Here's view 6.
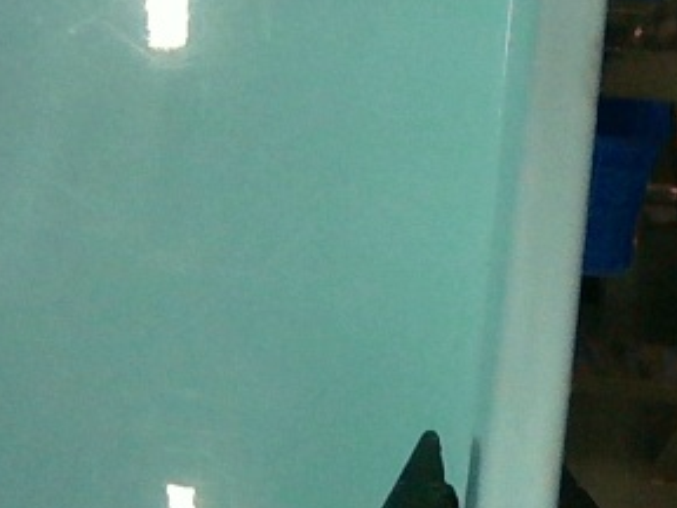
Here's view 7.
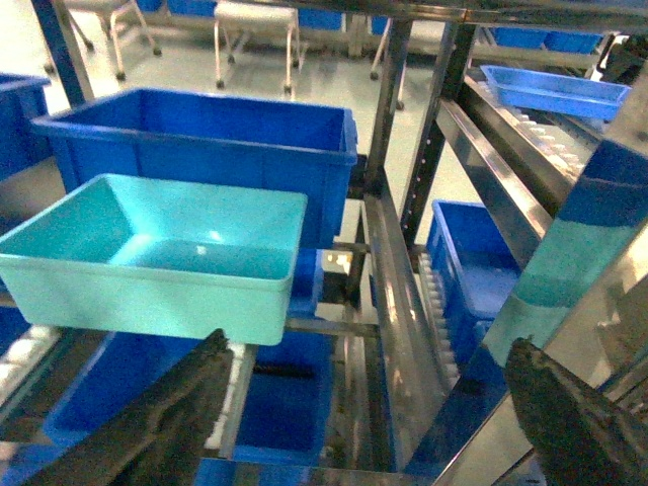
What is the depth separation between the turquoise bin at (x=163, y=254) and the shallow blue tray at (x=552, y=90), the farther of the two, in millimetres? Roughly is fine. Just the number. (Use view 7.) 259
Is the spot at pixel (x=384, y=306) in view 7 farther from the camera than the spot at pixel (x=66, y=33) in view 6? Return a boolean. true
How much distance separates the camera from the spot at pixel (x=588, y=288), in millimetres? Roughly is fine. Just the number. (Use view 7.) 142
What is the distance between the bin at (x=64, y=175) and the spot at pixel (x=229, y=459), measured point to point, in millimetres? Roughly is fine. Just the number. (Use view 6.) 57
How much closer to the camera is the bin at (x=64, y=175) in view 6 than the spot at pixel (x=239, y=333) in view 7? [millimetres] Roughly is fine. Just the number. 312
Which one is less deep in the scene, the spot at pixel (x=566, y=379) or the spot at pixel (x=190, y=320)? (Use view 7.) spot at pixel (x=566, y=379)
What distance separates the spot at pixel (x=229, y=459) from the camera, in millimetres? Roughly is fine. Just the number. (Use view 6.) 158
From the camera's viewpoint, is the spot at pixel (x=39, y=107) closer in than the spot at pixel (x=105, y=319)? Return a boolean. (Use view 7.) false
